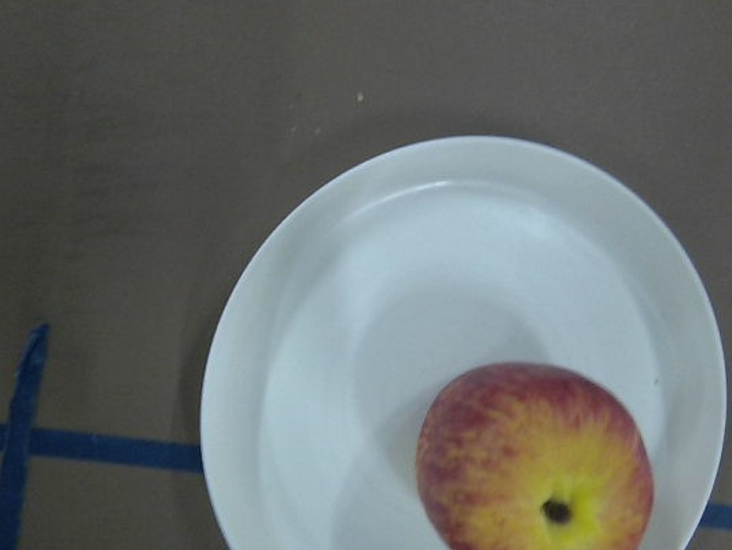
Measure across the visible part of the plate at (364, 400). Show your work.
Physical size ≈ 19.8 cm
Edge pixels: (202, 391), (725, 391)
Size in the image = 725 - 202 = 523 px
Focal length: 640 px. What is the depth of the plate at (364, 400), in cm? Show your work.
Distance from the camera = focal length · physical size / size in the image = 640 · 19.8 / 523 = 24.2 cm
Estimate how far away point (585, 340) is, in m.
0.24
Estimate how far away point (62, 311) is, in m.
0.22
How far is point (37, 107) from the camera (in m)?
0.22
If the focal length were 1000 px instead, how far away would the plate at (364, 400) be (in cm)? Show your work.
Distance from the camera = focal length · physical size / size in the image = 1000 · 19.8 / 523 = 37.9 cm
